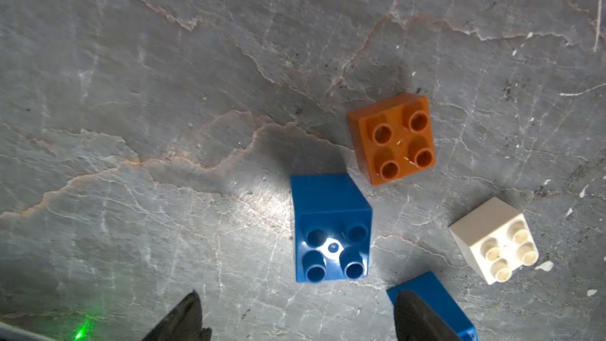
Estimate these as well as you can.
Test: the blue brick @ x=331, y=228 width greater than 2 cm? Answer yes or no. Yes
I'm curious how long the blue brick @ x=331, y=228 is. Give it in centimeters. About 4.7 cm
For the log: distance between the orange brick @ x=390, y=138 and the blue brick @ x=331, y=228? Give it in centimeters. About 4.3 cm
